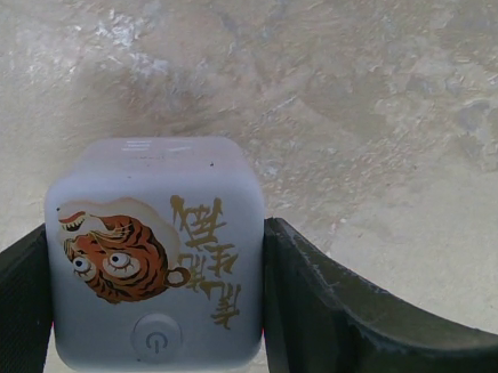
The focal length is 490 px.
Question: Straight-line distance, gripper fingertips to the white cube adapter seen at (155, 243)? Use a full sentence.
Answer: The distance from the fingertips to the white cube adapter seen at (155, 243) is 2.9 cm.

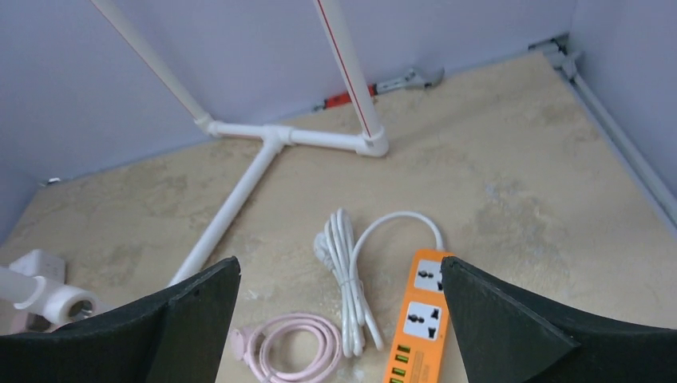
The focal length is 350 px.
Question: Straight-line distance, gripper fingertips to the orange power strip seen at (419, 319)? Use a full sentence.
Answer: The distance from the fingertips to the orange power strip seen at (419, 319) is 24.4 cm.

